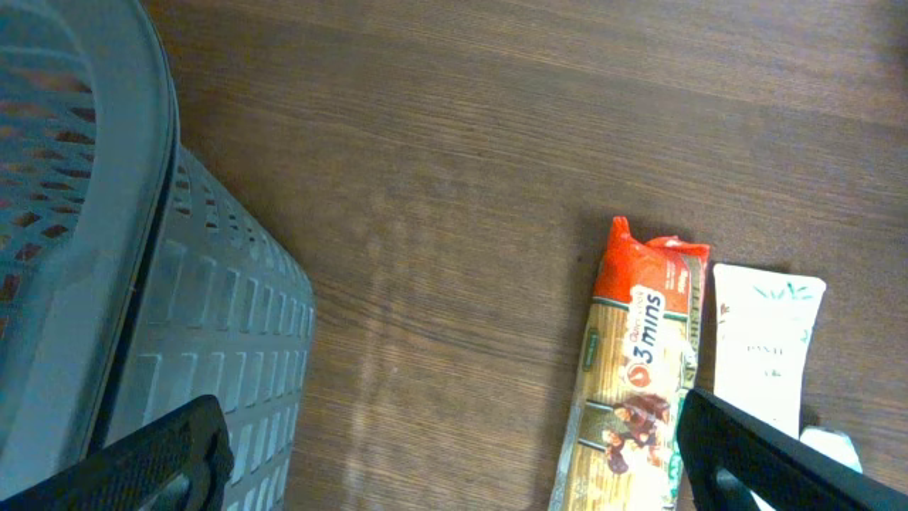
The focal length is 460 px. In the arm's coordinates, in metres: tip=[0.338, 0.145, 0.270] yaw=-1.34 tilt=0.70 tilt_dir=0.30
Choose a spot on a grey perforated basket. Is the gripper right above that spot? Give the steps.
Grey perforated basket: pixel (100, 320)
Where the gripper would land: (473, 383)
Offset right in the image: about -0.066 m
Offset up in the image: about 0.019 m
Image right, in the arm's axes = (cos(yaw), sin(yaw)) = (cos(-1.34), sin(-1.34)) = (0.229, -0.973)
Image up, in the arm's axes = (-sin(yaw), cos(yaw)) = (0.973, 0.229)
Move = offset right * image right + offset up * image up = -0.066 * (0.229, -0.973) + 0.019 * (0.973, 0.229) = (0.003, 0.069) m
New position = tip + move = (0.338, 0.145) + (0.003, 0.069) = (0.341, 0.214) m
Distance to move = sqrt(0.003^2 + 0.069^2) = 0.069 m
Lined up (within 0.02 m)? 0.069 >= 0.02, so no
